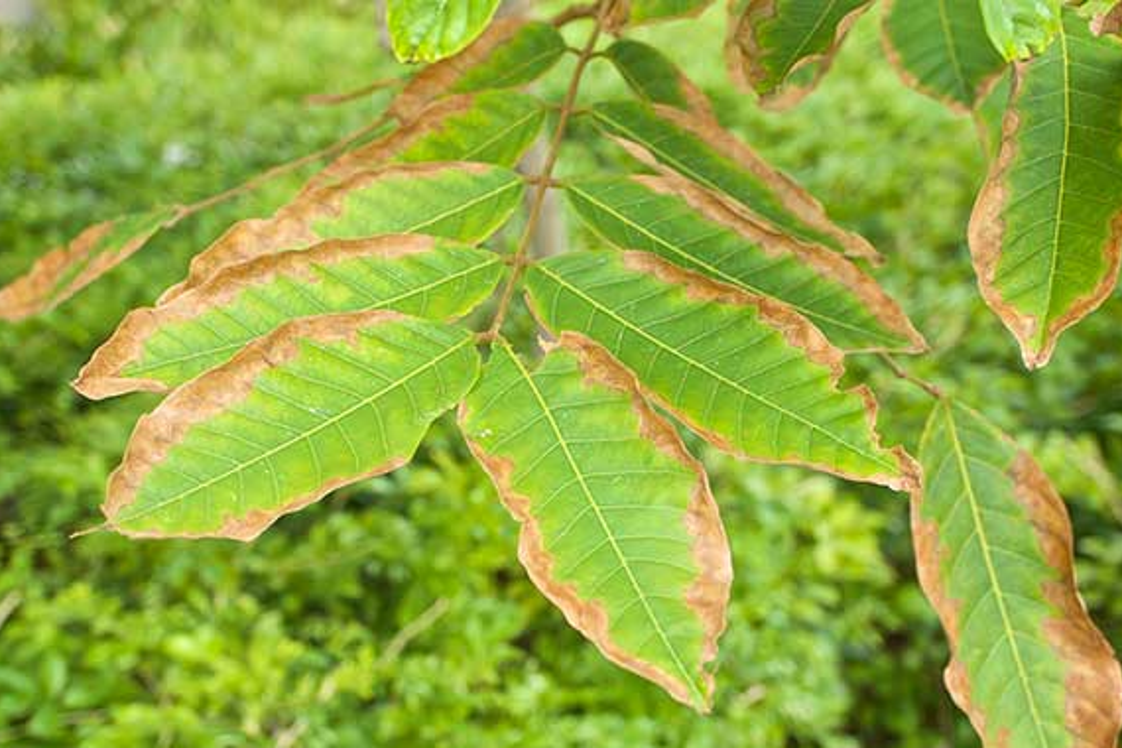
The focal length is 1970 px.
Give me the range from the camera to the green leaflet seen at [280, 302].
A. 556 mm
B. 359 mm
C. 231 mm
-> A. 556 mm
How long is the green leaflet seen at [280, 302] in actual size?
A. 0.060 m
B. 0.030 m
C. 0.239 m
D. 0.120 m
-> D. 0.120 m
